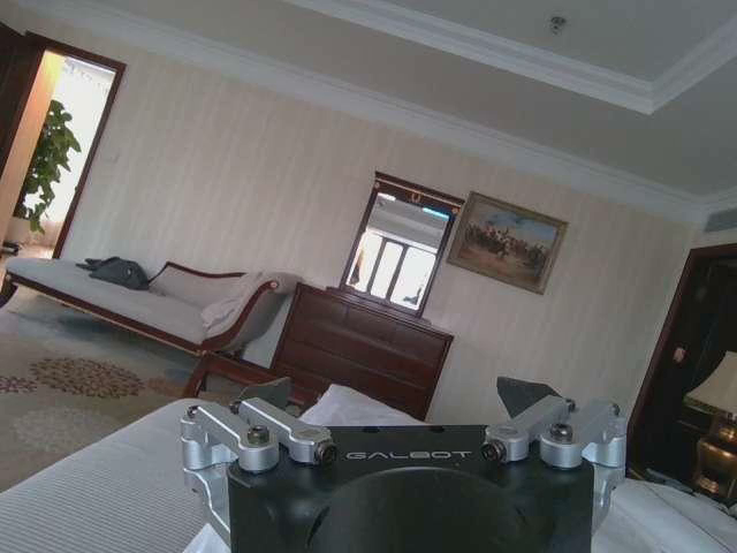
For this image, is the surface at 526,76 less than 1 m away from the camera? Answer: no
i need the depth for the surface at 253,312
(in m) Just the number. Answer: 2.90
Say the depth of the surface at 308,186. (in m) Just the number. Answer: 3.52
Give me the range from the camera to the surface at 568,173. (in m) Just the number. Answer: 3.42
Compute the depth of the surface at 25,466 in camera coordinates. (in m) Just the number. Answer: 1.62
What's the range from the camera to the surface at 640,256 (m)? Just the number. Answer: 3.38
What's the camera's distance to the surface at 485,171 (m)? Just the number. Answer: 3.45
